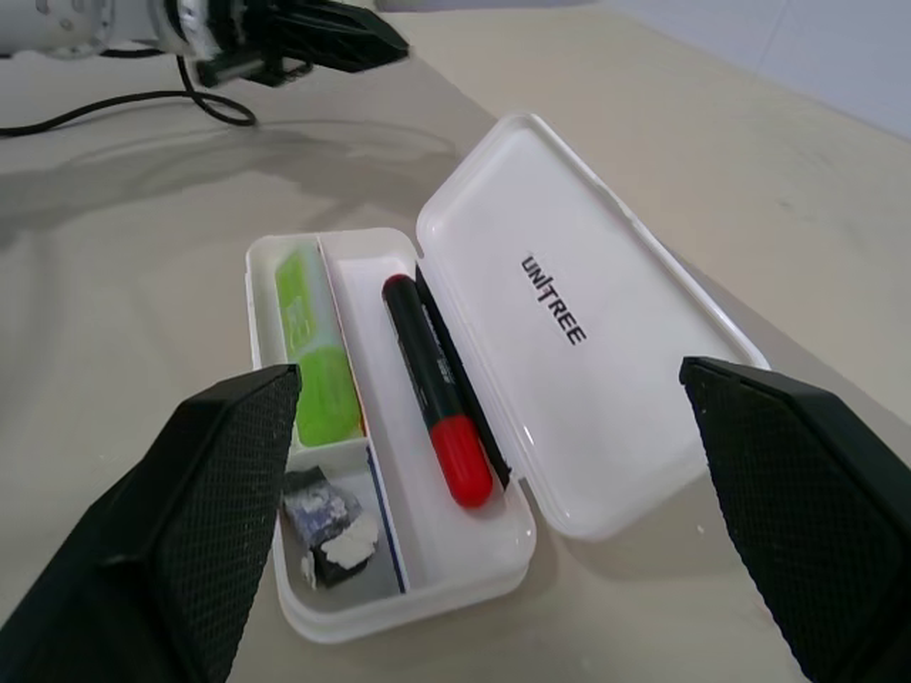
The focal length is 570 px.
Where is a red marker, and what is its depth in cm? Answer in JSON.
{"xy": [453, 434], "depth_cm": 22.3}
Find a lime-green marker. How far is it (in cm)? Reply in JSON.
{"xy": [328, 406], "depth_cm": 22.3}
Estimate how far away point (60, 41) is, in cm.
28.9
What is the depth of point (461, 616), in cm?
18.8
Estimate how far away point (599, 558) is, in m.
0.21
